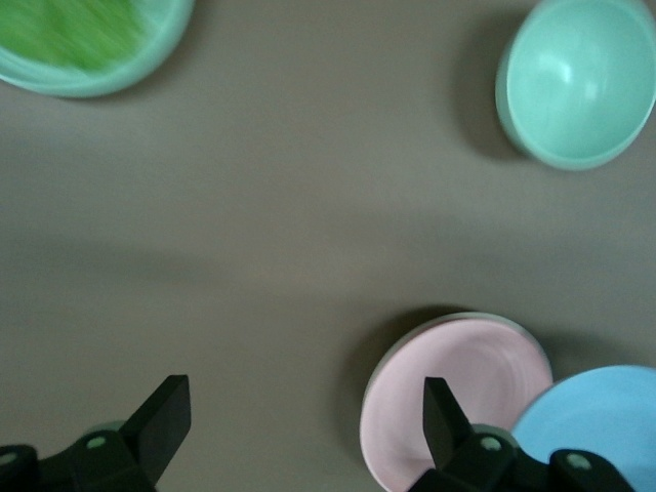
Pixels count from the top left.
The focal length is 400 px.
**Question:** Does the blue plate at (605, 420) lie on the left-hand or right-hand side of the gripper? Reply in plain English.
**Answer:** Aligning the TCP with the blue plate at (605, 420) requires a shift to the right.

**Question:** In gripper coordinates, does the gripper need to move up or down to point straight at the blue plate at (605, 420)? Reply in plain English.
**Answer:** To aim directly at the blue plate at (605, 420), the end effector must shift, in its own frame, down.

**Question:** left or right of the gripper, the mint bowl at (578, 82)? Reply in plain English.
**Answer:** From the hand's current position, the mint bowl at (578, 82) is to the right.

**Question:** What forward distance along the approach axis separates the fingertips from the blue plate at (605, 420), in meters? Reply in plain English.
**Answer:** For the fingertips to be even with the blue plate at (605, 420), the arm must advance 0.177 meters.

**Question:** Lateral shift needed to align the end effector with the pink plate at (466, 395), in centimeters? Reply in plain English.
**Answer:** To line the gripper up with the pink plate at (466, 395), it needs to move 14.2 centimeters right.

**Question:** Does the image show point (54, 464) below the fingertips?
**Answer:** Yes.

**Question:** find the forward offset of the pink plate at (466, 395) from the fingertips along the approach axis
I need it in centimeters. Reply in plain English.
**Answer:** For the fingertips to be even with the pink plate at (466, 395), the arm must advance 21.3 centimeters.

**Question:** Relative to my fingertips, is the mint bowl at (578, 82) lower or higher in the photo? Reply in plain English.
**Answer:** The mint bowl at (578, 82) is higher in the photo.

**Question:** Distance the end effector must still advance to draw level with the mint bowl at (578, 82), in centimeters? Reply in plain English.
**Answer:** The axial distance from the jaws to the mint bowl at (578, 82) is 20.8 centimeters.

